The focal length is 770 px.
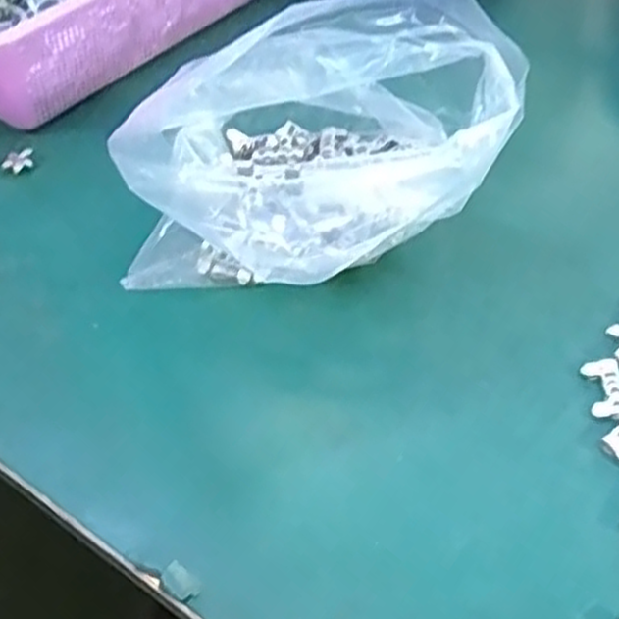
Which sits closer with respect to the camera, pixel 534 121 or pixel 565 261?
pixel 565 261

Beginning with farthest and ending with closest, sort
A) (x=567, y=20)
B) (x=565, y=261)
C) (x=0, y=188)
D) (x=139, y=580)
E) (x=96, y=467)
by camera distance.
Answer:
(x=567, y=20), (x=0, y=188), (x=565, y=261), (x=96, y=467), (x=139, y=580)

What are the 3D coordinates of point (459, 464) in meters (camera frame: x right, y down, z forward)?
(0.065, 0.067, 0.331)

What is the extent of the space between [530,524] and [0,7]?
49.2 cm

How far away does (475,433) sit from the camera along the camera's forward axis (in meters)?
0.342

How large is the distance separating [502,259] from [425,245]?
0.138 ft

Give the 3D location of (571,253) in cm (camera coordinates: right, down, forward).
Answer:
(14.1, -3.0, 41.1)

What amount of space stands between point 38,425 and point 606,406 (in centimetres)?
26.0

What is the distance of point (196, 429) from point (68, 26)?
0.283m

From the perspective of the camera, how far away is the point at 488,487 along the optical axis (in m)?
0.323

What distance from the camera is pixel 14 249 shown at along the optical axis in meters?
0.442

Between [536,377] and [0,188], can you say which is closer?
[536,377]

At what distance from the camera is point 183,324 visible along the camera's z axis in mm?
402

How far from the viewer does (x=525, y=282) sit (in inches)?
15.75

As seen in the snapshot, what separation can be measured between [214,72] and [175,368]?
0.146 meters

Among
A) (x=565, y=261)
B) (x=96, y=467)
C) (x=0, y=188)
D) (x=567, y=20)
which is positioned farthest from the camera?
(x=567, y=20)

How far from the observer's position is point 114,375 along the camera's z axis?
0.376m

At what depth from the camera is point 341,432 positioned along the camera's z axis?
351 millimetres

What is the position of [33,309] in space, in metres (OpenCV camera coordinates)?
(-0.145, 0.000, 0.408)

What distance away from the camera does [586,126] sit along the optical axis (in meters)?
0.490

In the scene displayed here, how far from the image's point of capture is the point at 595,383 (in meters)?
0.351

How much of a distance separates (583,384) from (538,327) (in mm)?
40
